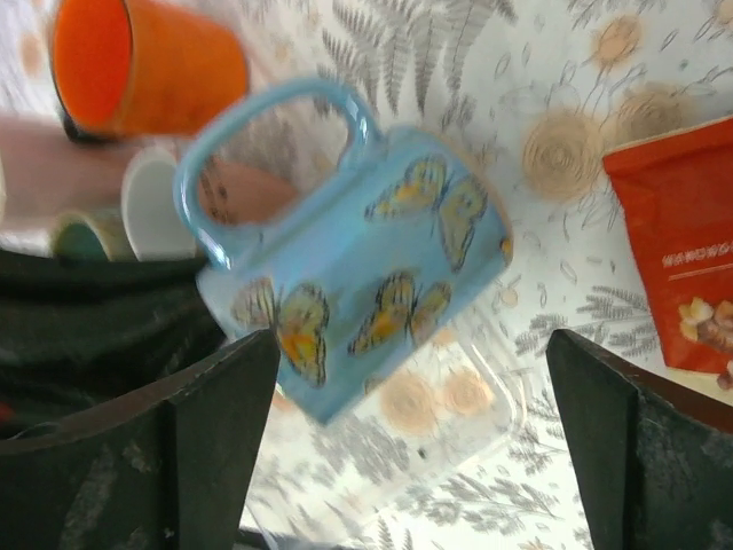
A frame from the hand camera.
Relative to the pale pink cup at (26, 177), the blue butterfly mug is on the right in the image.
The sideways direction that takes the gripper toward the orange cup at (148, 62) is left.
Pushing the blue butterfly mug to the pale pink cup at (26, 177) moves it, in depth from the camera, farther
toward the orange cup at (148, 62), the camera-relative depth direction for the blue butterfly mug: farther
